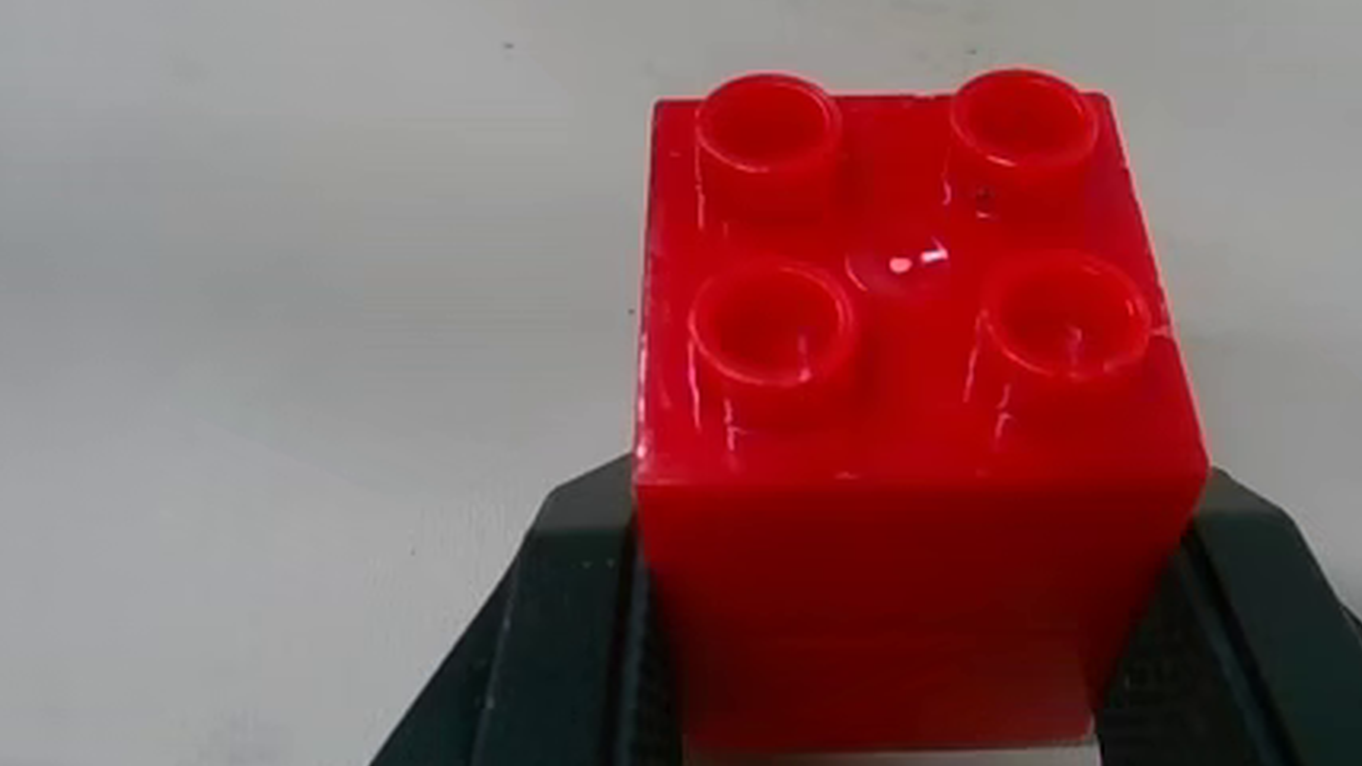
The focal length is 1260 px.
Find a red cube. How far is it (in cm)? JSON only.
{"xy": [923, 445], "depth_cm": 6.8}
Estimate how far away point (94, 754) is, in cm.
9.4
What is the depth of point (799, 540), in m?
0.071
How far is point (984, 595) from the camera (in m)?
0.075
